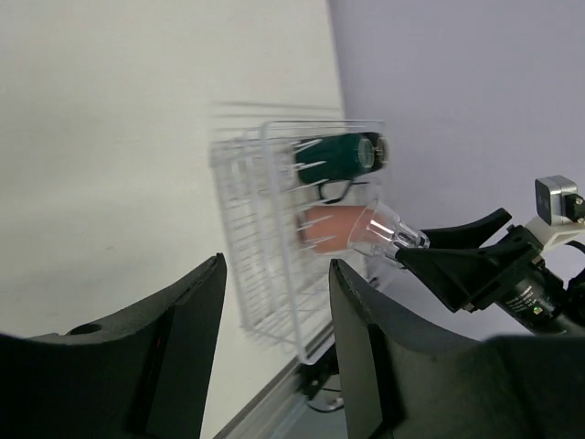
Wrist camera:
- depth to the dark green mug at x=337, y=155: 56.6 cm
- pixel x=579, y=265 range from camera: 65.9 cm
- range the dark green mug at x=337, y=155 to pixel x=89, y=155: 35.1 cm
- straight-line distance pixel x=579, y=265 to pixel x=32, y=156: 85.0 cm
